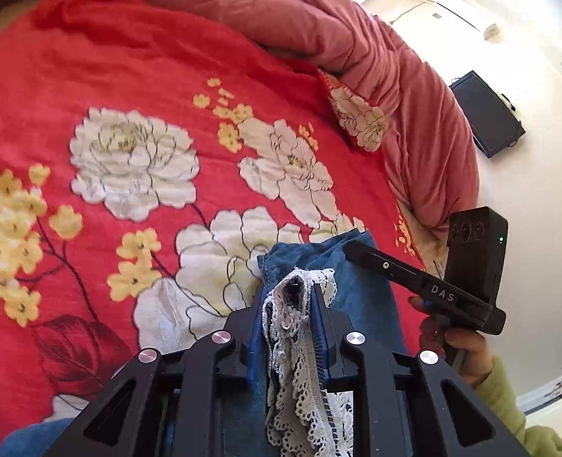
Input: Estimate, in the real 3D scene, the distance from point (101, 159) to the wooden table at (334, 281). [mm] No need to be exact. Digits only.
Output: Wooden table not found
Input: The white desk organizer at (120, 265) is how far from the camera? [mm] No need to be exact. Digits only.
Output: Not in the image
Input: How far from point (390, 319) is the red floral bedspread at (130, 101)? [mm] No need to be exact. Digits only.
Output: 306
